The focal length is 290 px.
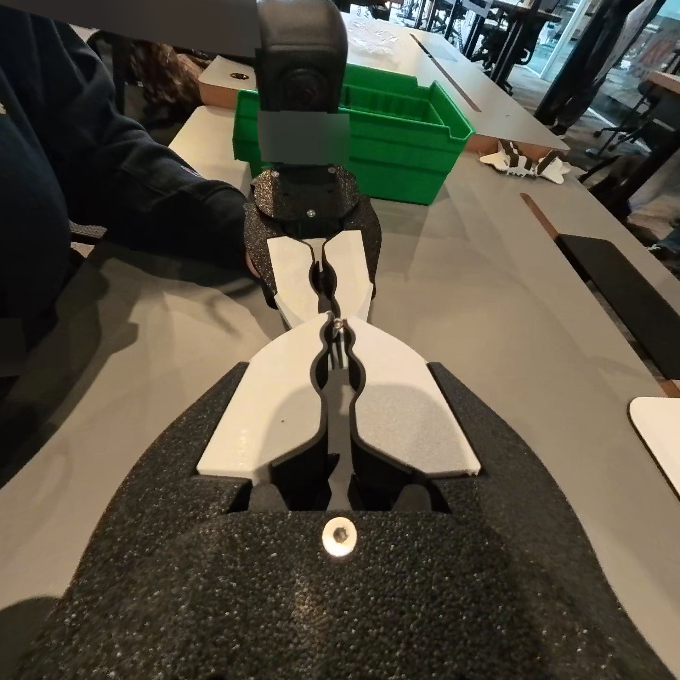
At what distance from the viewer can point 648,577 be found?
193 millimetres

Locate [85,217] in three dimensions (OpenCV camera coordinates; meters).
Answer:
(-0.262, -0.126, 0.294)

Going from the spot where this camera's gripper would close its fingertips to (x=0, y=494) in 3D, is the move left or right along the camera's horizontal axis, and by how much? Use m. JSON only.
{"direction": "left", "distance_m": 0.197}

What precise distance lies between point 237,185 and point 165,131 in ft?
2.661

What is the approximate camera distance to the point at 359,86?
1.534 ft

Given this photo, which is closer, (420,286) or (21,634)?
(21,634)

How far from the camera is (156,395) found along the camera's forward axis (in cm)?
21.2

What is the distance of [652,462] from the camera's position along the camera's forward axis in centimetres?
24.3

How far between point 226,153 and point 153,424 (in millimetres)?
416

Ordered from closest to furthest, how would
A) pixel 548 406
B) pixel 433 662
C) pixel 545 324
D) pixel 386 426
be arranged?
1. pixel 433 662
2. pixel 386 426
3. pixel 548 406
4. pixel 545 324

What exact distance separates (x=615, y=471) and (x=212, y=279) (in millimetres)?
394

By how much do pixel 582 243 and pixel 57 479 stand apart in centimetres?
65.5

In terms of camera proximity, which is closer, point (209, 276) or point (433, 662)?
point (433, 662)

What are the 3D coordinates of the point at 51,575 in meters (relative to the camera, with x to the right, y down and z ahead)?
(-0.152, 0.124, 0.150)

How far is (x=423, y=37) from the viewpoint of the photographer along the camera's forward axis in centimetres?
116.1

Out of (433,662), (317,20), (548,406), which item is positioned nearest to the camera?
(433,662)

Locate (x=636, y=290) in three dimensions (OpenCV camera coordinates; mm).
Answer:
(406, -68, 391)

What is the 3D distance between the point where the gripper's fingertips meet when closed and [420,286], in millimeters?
214

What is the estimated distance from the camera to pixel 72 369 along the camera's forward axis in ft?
0.698

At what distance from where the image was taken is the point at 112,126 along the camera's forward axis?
272mm

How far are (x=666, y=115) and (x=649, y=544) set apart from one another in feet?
7.236

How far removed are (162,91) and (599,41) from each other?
3379 mm

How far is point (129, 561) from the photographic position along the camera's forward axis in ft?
0.159

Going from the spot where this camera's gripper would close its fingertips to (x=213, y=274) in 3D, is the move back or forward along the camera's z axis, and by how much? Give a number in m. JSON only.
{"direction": "forward", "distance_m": 0.147}

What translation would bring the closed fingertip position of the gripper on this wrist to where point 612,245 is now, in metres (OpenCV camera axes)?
(0.437, -0.142, 0.314)

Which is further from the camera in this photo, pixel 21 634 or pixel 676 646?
pixel 676 646

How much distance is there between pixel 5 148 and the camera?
174mm
